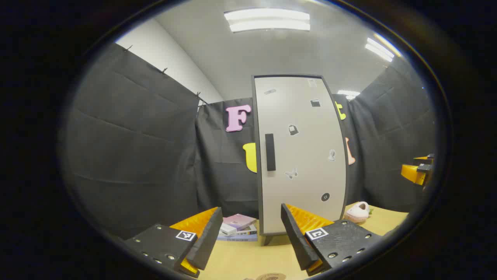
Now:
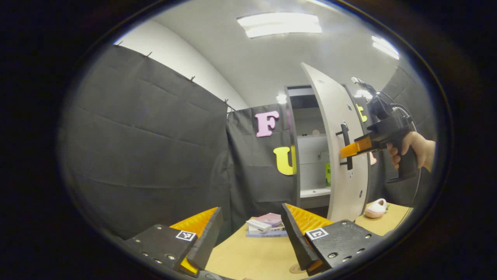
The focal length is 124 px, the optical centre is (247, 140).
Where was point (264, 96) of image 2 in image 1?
[241, 91]
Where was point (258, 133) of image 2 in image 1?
[228, 128]
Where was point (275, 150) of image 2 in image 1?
[244, 146]
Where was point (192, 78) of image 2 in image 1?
[164, 70]
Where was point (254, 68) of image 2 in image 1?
[233, 62]
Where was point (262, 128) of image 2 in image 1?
[232, 123]
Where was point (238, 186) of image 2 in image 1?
[205, 184]
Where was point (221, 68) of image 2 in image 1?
[200, 61]
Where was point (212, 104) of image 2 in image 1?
[182, 97]
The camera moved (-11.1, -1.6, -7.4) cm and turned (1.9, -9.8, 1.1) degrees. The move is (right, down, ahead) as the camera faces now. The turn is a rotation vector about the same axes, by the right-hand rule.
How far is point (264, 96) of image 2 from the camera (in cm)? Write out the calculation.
In image 1: (241, 91)
Lens distortion: too large to triangulate
Depth by eye ≈ 326.7 cm
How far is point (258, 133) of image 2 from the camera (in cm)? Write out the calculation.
In image 1: (228, 128)
Lens distortion: small
With the camera's turn undone = (228, 128) rotated by (-1.9, 9.8, -1.1) degrees = (249, 132)
Shift in x = 249 - 258 = -9 px, too small to triangulate
Depth by eye ≈ 137.3 cm
